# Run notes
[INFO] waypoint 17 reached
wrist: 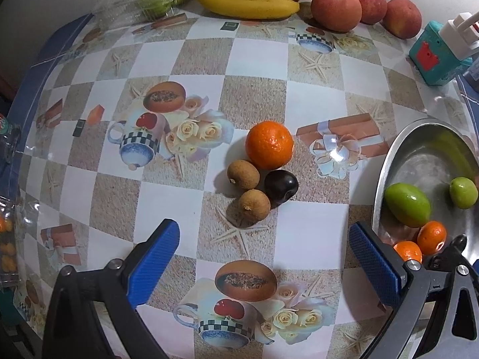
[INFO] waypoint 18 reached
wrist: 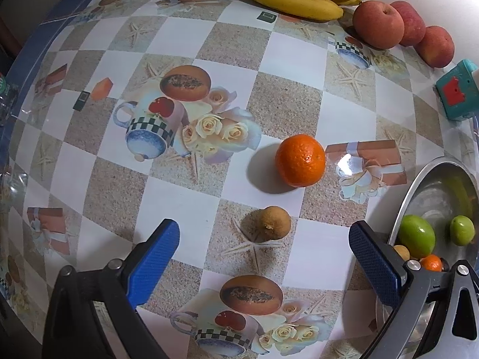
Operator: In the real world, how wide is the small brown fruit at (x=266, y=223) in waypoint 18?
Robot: The small brown fruit at (x=266, y=223) in waypoint 18 measures 2.3 centimeters across.
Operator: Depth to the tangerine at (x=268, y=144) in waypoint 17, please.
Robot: The tangerine at (x=268, y=144) in waypoint 17 has a depth from the camera of 15.5 centimeters.
